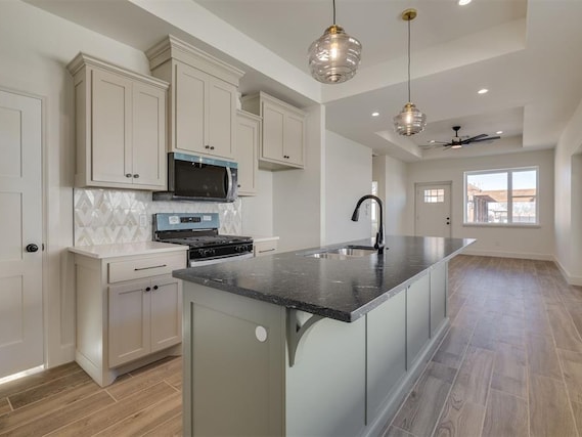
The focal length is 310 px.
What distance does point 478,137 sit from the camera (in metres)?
6.00

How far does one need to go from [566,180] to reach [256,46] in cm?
569

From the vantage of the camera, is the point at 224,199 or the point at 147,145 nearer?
the point at 147,145

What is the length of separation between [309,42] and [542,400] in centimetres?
357

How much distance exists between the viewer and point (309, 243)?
13.9ft

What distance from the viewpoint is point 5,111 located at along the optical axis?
2.12 meters

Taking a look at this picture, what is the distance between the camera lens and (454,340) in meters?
2.85

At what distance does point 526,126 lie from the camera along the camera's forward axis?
5387mm

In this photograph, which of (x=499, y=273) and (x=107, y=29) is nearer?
(x=107, y=29)

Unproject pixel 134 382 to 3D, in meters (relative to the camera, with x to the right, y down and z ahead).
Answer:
(-1.09, 1.14, 2.13)

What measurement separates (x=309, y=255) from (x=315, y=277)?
0.79 meters

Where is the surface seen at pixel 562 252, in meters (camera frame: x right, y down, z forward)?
(5.17, 0.65, 5.95)

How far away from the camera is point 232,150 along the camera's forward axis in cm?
319

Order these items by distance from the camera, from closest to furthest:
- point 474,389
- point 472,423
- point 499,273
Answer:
point 472,423 < point 474,389 < point 499,273

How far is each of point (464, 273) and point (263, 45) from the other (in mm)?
5200

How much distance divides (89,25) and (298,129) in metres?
2.44

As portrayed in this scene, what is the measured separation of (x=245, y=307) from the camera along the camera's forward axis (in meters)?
1.13

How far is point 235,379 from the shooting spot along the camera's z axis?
1180 mm

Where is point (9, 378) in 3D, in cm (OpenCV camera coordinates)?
(-198, 112, 214)

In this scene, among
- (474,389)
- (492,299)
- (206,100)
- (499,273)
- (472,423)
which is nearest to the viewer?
(472,423)

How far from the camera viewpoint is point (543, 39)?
2.65m

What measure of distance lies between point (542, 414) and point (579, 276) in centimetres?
433
